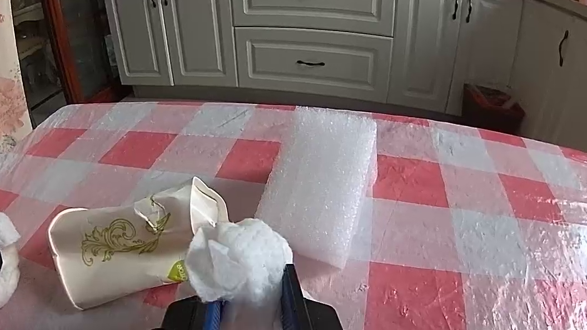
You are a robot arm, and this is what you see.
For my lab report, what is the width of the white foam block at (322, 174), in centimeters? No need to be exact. 5 cm
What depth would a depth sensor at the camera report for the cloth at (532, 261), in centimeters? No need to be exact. 16 cm
